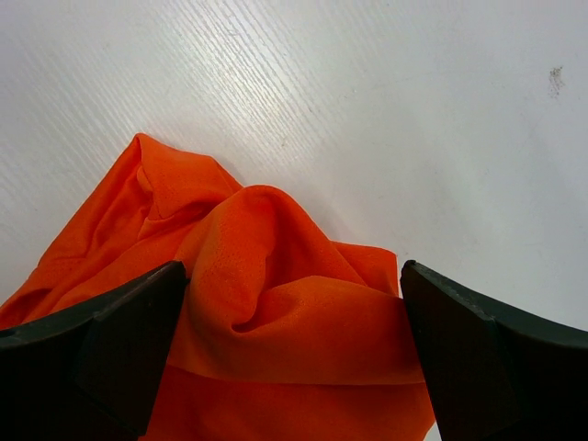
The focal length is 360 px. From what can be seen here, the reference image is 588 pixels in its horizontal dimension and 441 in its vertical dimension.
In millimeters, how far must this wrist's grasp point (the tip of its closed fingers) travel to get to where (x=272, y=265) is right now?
9

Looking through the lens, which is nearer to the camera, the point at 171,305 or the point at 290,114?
the point at 171,305

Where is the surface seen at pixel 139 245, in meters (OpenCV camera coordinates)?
(-0.071, 0.013, 0.170)

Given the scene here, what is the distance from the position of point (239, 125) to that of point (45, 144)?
0.097 metres

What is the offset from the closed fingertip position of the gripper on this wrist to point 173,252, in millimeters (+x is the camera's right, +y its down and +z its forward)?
(-55, -5, 19)

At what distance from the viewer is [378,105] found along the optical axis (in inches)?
8.78

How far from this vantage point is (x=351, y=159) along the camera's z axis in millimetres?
220

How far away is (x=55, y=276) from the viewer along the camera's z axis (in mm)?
168

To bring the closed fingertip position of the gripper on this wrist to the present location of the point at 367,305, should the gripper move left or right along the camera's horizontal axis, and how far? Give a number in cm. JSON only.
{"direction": "right", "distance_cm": 2.7}

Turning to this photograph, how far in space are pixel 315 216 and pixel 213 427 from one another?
121 millimetres

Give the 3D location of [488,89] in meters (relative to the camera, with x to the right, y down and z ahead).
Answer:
(0.134, -0.088, 0.243)

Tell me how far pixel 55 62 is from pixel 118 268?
10.8 centimetres

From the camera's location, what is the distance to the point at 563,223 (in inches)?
10.50

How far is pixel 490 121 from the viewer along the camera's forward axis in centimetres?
24.5

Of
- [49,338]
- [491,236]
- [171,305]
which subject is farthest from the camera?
[491,236]

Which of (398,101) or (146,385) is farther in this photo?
(398,101)

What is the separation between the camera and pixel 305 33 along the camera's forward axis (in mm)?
209

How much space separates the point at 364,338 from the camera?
0.127 m

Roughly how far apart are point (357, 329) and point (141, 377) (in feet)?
0.233

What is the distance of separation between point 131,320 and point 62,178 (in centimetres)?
11.6

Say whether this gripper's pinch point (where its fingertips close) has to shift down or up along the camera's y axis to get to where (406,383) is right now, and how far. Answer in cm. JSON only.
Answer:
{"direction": "down", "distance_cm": 4.3}

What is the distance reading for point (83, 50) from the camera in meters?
0.180

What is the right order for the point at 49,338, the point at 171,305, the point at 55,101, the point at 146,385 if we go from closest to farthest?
the point at 49,338 → the point at 146,385 → the point at 171,305 → the point at 55,101

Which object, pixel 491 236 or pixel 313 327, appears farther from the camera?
pixel 491 236

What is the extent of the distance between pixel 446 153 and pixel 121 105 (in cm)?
19.8

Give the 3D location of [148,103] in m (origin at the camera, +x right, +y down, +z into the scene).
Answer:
(-0.075, -0.061, 0.189)

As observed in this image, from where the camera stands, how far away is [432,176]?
0.236m
